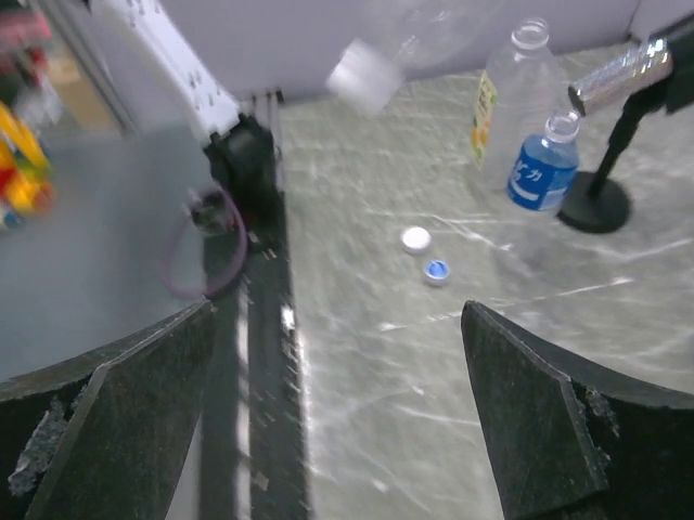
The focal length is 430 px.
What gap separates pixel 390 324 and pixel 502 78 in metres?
0.330

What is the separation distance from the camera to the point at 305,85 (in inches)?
33.18

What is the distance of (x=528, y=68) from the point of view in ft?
1.614

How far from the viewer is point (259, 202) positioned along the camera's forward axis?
64.2cm

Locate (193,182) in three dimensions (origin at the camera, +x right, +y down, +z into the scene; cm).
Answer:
(-27.4, -12.8, 72.2)

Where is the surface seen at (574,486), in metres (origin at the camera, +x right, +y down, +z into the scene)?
(0.038, 0.040, 0.073)

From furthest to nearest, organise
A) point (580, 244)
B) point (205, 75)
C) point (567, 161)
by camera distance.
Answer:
point (580, 244) > point (205, 75) > point (567, 161)

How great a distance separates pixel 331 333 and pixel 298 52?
1.788 feet

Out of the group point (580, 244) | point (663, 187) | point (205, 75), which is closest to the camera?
point (205, 75)

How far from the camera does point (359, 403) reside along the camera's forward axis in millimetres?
482

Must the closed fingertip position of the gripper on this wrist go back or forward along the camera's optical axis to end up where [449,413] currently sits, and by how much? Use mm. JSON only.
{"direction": "forward", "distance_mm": 316}

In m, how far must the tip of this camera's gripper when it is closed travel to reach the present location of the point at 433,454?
0.358

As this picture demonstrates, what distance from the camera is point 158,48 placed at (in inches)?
19.63

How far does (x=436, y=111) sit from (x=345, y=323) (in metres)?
0.442

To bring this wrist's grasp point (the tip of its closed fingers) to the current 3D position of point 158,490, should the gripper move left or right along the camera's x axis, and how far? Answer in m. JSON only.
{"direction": "left", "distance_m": 0.043}

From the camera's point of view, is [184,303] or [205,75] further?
[184,303]

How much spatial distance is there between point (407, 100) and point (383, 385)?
0.539 metres

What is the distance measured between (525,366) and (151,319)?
1.894 feet

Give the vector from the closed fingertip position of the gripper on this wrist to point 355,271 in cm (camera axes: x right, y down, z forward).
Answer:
(0.6, 0.0, 43.6)

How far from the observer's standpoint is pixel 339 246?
0.613 m

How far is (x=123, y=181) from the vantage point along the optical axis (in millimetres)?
747

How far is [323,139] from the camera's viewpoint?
2.478 feet

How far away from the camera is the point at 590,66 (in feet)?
2.615

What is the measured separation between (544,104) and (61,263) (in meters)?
0.730

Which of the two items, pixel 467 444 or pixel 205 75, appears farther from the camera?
pixel 205 75

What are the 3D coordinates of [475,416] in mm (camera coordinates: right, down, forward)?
(130, 172, 459)

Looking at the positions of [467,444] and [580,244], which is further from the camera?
[580,244]
